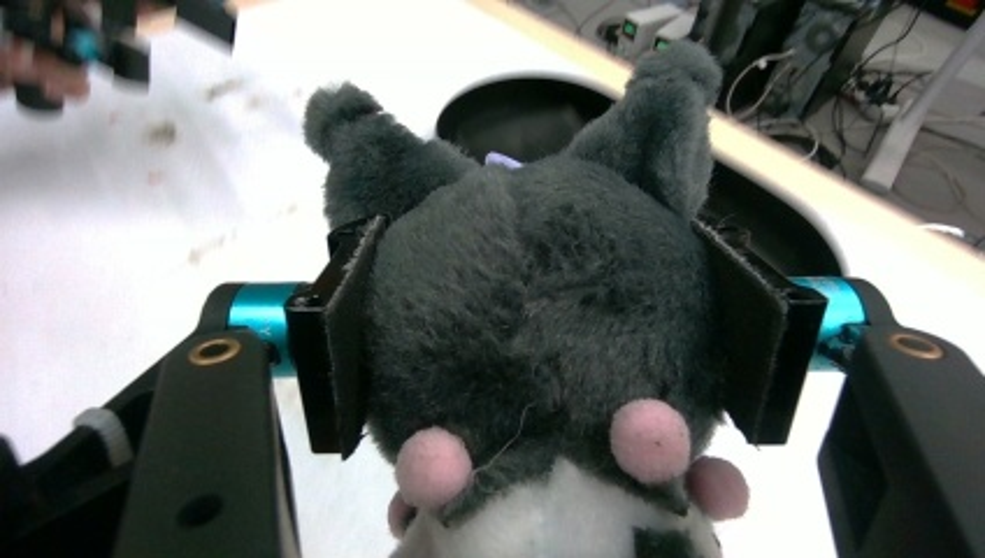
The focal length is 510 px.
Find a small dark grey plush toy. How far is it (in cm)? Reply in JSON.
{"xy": [549, 361], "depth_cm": 8.2}
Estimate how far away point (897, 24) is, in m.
1.951
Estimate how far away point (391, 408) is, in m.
0.087
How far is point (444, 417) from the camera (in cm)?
8.3
